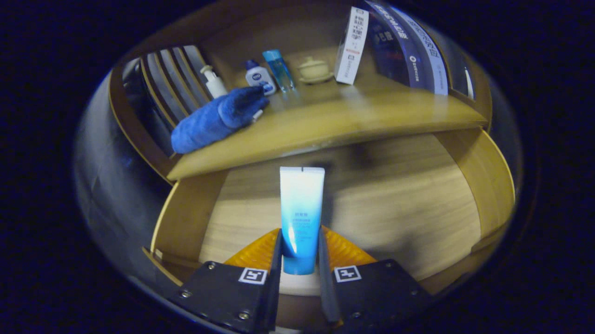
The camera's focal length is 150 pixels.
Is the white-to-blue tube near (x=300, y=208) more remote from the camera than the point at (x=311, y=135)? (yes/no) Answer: No.
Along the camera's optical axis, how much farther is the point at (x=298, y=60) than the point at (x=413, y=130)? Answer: Around 0.188 metres, I think.
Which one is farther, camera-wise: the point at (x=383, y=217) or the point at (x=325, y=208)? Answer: The point at (x=325, y=208), it's more distant.
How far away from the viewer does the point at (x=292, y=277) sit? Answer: I'd say 0.147 metres.
